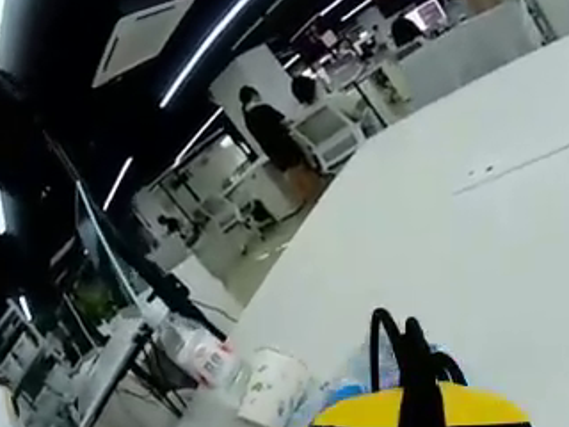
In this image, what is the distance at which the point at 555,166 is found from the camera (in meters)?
0.35

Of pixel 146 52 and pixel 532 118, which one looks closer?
pixel 532 118

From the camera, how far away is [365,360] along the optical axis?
325 mm

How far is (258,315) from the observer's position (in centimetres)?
65.3

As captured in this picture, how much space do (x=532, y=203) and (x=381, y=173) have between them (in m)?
0.47

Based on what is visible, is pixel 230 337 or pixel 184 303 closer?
pixel 230 337

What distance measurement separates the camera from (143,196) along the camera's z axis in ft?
18.57

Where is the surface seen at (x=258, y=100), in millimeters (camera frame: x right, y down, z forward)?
(-310, -1141, 3772)

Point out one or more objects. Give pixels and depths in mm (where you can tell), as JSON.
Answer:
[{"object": "cup", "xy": [271, 390], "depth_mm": 339}, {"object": "coiled black cable", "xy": [402, 346]}]

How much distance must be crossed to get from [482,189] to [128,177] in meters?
5.93

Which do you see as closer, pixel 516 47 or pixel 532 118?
pixel 532 118

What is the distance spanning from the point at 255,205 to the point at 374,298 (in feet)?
13.80

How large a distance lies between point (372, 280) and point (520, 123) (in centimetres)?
34.6

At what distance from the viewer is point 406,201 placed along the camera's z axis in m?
0.58

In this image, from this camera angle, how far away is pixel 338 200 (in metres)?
0.86

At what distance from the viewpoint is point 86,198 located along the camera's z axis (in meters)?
0.57

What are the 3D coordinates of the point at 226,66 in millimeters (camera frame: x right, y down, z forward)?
(-998, -2187, 5445)

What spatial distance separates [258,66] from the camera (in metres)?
5.43
